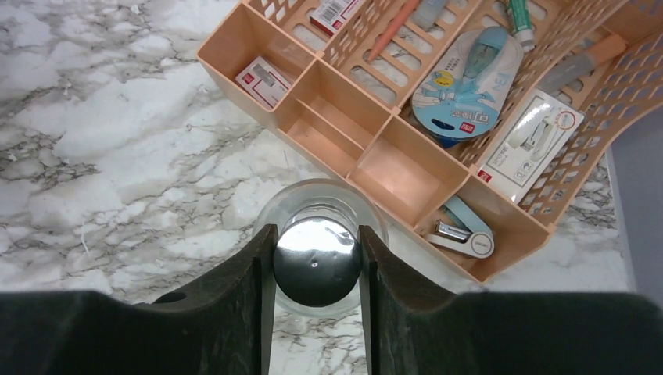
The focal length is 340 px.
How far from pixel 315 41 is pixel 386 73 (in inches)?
3.40

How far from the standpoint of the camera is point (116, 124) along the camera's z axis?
0.36 meters

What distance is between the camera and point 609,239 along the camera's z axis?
0.37 meters

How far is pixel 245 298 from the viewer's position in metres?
0.08

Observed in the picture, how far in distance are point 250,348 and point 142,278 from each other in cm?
31.5

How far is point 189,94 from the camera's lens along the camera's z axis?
0.37 meters

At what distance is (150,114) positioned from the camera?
1.193 feet

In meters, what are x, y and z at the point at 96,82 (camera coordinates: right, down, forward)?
(-0.258, -0.117, 0.366)

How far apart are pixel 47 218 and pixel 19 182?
49mm

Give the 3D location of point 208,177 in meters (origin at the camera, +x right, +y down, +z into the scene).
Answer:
(-0.132, -0.013, 0.358)

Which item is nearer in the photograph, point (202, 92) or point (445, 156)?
point (445, 156)

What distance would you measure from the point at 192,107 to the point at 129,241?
0.16 m

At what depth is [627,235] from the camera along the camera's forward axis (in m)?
0.39

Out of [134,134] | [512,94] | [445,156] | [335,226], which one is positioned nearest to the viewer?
[335,226]

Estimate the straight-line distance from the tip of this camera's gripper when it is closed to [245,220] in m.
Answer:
0.22

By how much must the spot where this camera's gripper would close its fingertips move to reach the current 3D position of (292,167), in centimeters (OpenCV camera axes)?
(-3.9, -4.3, 21.3)

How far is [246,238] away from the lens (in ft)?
1.16

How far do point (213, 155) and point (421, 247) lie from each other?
24.0 cm

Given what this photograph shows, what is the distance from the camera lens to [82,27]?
1.222 feet

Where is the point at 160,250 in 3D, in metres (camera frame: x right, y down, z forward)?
(-0.178, 0.063, 0.348)

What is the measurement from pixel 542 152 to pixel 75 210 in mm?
470

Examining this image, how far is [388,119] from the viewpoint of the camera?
280 millimetres

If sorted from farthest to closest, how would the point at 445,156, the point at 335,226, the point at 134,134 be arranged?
the point at 134,134, the point at 445,156, the point at 335,226

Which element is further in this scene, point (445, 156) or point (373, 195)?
point (373, 195)

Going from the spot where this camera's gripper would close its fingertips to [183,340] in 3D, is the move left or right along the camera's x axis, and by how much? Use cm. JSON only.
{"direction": "left", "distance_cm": 1.8}

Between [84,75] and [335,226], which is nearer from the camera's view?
[335,226]

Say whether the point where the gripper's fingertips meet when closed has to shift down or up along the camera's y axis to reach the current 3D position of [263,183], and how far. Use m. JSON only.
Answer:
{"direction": "up", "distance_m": 0.026}
